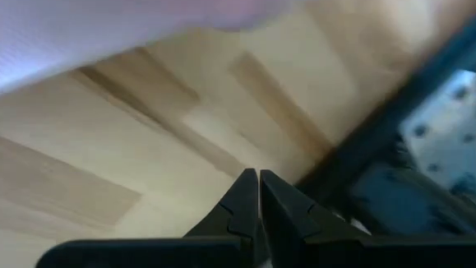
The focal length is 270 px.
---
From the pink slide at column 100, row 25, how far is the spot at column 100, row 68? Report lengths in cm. 1.6
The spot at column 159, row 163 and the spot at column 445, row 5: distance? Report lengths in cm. 17.9
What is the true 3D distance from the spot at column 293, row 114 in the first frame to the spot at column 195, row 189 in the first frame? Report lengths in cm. 7.0
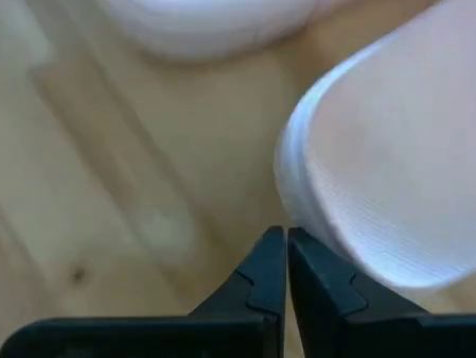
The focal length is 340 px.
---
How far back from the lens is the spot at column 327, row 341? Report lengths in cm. 6.8
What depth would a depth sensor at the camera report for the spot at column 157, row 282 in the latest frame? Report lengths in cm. 12.3
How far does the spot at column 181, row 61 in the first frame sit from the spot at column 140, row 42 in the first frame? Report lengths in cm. 1.7
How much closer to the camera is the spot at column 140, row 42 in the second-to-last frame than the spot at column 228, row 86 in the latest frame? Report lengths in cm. 3.3
